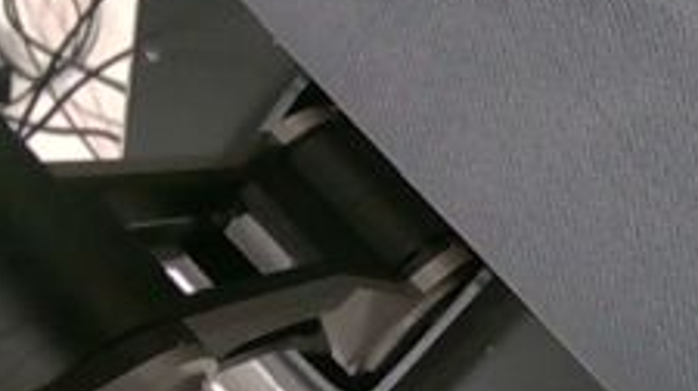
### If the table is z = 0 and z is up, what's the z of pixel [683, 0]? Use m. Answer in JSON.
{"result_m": 0.00}

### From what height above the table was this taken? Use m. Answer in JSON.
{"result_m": 0.17}

